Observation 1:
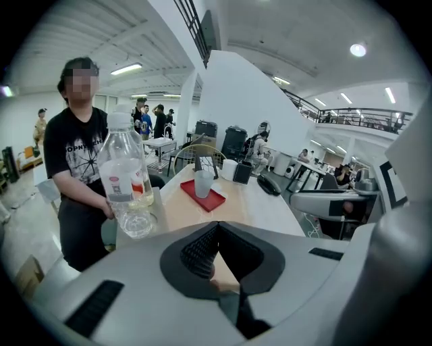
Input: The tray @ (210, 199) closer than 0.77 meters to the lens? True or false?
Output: true
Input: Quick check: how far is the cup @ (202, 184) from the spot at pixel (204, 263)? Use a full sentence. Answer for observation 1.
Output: As the crow flies, the cup @ (202, 184) to the spot at pixel (204, 263) is 0.32 meters.
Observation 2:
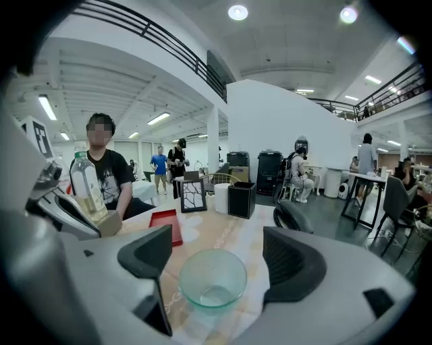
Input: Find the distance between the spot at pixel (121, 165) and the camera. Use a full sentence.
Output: From the lens, the spot at pixel (121, 165) is about 0.59 meters away.
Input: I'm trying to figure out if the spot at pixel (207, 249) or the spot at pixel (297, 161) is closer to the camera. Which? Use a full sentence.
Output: Looking at the spot at pixel (207, 249) and the spot at pixel (297, 161), the camera sits closer to the spot at pixel (207, 249).
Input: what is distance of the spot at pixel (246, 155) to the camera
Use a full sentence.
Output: Along the camera's viewing axis, the spot at pixel (246, 155) is 2.49 meters out.
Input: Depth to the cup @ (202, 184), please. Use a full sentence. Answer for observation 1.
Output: The range from the camera to the cup @ (202, 184) is 0.39 meters.
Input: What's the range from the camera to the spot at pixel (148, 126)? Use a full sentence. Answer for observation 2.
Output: Measured from the camera, the spot at pixel (148, 126) is 3.51 meters away.
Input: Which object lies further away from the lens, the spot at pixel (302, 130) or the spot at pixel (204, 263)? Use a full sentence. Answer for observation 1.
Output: Out of the spot at pixel (302, 130) and the spot at pixel (204, 263), the one further from the camera is the spot at pixel (302, 130).
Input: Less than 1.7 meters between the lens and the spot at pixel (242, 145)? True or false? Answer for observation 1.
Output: false
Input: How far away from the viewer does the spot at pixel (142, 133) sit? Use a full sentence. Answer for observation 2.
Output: Seen from the camera, the spot at pixel (142, 133) lies at a depth of 3.96 meters.
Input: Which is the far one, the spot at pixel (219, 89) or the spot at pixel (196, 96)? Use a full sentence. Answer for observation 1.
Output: Of the spot at pixel (219, 89) and the spot at pixel (196, 96), the camera is farther from the spot at pixel (196, 96).
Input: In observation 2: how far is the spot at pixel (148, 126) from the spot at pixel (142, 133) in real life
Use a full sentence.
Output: As the crow flies, the spot at pixel (142, 133) to the spot at pixel (148, 126) is 0.81 meters.
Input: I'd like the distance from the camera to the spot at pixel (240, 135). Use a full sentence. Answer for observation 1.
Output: The camera sees the spot at pixel (240, 135) at a depth of 2.51 meters.
